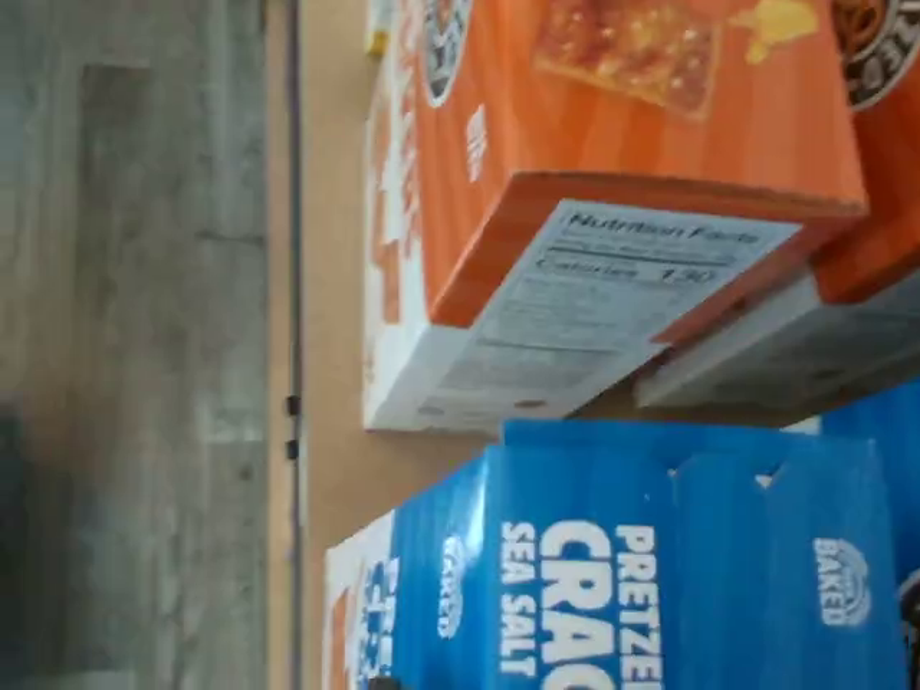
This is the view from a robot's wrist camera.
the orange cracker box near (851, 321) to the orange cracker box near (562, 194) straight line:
151 millimetres
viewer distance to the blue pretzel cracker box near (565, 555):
127 millimetres
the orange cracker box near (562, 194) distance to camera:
157 millimetres
